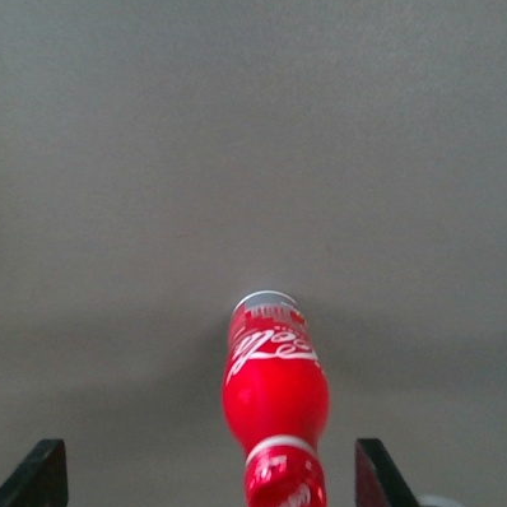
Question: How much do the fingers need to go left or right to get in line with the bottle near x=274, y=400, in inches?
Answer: Right: 1.0 inches

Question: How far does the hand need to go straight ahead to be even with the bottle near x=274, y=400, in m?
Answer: 0.035 meters

